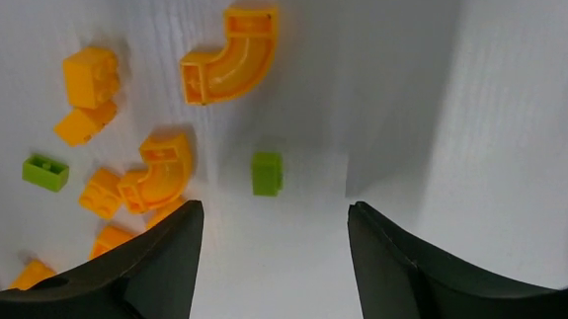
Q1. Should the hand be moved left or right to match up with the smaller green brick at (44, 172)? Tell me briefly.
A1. The smaller green brick at (44, 172)? left.

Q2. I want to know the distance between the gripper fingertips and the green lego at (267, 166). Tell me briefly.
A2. 1.6 centimeters.

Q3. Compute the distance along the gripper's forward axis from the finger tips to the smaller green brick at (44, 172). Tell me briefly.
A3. 1.9 centimeters more.

